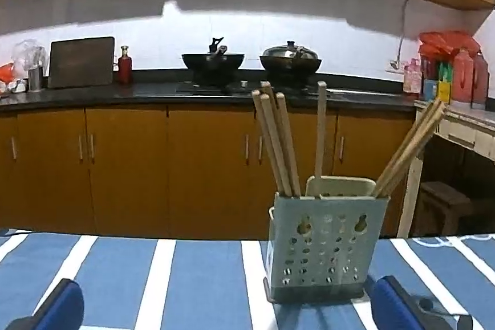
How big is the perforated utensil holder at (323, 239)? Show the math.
Actual size ≈ 15.8 cm
Edge pixels: (323, 302), (330, 177)
Size in the image = √((330 - 323)² + (302 - 177)²) = 125 px
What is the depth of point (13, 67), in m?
1.814
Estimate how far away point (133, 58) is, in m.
1.914
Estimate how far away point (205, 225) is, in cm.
168.1
